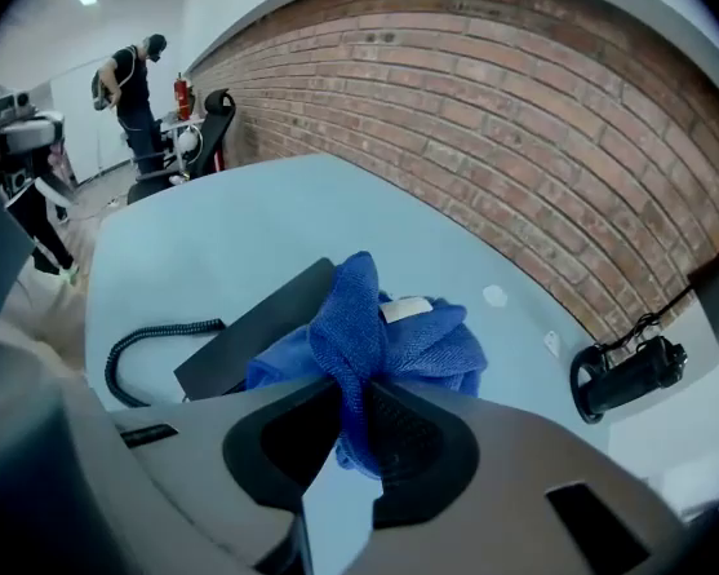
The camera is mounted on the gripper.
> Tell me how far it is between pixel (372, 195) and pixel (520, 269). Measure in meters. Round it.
Roughly 0.46 m.
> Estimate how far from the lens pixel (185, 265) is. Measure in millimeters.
256 mm or so.
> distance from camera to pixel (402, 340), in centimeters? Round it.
Maybe 11 cm.
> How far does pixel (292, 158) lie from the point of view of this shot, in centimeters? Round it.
60 cm.
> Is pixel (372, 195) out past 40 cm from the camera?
yep
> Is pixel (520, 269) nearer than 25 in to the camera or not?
yep
